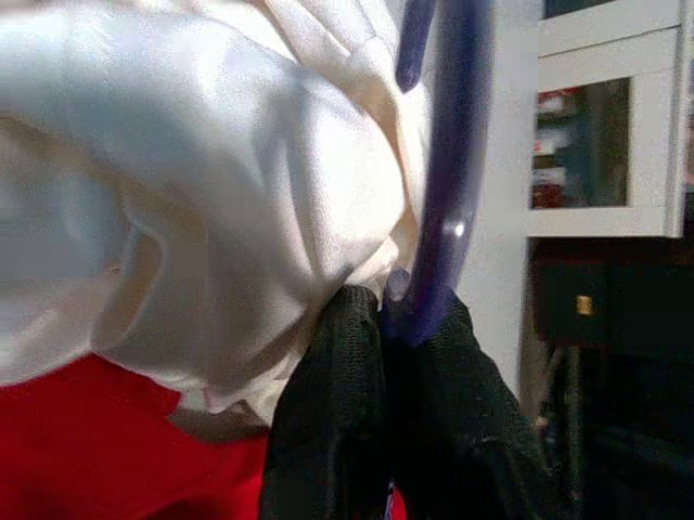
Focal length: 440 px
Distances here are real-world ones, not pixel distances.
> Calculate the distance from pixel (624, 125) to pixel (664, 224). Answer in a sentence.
Between pixel (624, 125) and pixel (664, 224), the distance is 211 mm.
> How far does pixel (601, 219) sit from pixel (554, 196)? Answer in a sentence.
A string stretched from pixel (554, 196) to pixel (601, 219) would measure 111 mm.
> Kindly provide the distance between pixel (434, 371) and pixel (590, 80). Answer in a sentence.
The actual distance between pixel (434, 371) and pixel (590, 80) is close to 958 mm.
